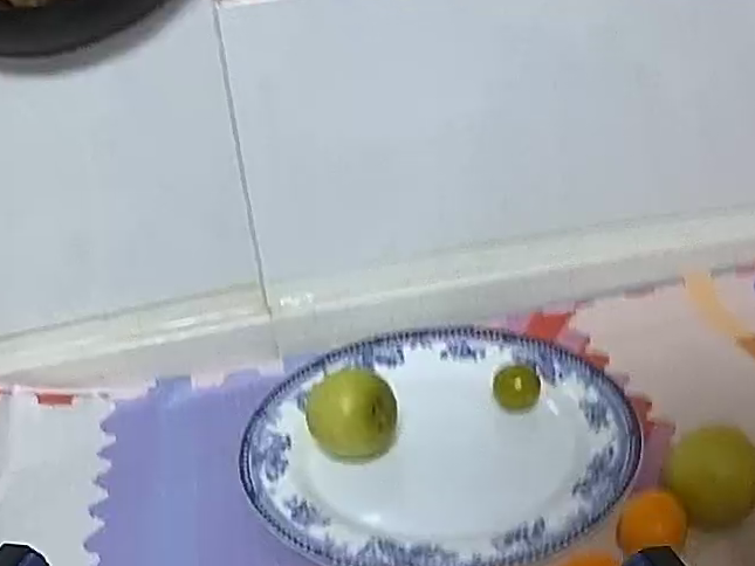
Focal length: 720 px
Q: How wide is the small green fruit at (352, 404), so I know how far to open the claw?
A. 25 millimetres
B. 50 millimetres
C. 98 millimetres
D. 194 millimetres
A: B. 50 millimetres
